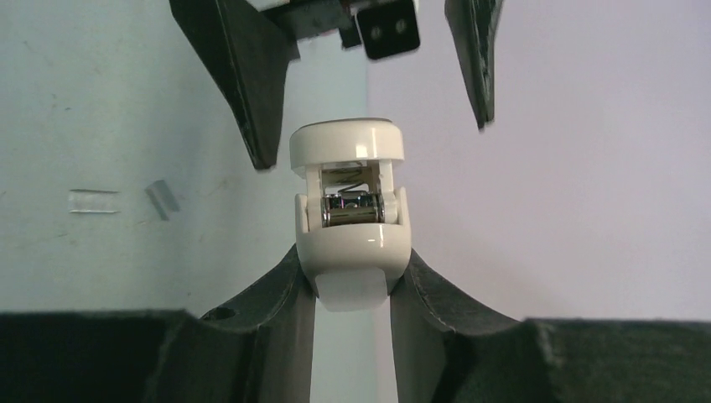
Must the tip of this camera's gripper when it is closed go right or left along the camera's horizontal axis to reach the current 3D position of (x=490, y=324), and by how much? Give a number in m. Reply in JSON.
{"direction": "right", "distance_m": 0.025}

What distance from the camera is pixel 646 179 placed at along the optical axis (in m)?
0.585

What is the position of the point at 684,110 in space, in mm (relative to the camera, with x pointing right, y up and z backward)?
(532, 149, -584)

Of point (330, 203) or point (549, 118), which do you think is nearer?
point (330, 203)

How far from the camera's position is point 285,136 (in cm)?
43.6

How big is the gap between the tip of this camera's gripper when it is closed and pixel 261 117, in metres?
0.066

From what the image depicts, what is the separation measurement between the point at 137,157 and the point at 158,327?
248mm

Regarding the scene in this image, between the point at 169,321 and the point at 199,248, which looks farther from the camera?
the point at 199,248

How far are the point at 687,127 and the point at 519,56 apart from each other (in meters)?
0.295

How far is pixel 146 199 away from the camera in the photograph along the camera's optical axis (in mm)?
244

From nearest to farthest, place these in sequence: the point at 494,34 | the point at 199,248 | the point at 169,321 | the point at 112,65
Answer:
the point at 169,321 → the point at 494,34 → the point at 112,65 → the point at 199,248

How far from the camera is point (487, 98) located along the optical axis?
0.132 meters

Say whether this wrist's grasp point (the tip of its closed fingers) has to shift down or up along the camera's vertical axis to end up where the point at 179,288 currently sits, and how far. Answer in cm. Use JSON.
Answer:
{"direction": "down", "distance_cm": 4.7}

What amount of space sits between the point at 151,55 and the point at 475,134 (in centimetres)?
57.2

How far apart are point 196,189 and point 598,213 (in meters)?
0.615

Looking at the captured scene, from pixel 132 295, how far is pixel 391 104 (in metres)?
0.631

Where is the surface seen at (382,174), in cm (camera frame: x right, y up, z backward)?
(0.6, 0.7, -8.8)

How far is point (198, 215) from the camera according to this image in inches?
11.35

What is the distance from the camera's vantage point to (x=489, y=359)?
40 mm

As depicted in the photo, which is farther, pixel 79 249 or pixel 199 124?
pixel 199 124

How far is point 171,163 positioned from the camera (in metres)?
0.267

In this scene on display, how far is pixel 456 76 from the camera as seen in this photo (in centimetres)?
72.2

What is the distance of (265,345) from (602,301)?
68.0cm

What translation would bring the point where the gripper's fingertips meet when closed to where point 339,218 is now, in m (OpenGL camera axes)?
(-0.003, 0.013, 0.060)

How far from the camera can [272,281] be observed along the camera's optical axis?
0.094m

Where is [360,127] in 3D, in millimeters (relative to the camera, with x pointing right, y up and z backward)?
(0, 17, -85)

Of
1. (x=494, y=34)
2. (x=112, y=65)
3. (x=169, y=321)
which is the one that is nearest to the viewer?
(x=169, y=321)
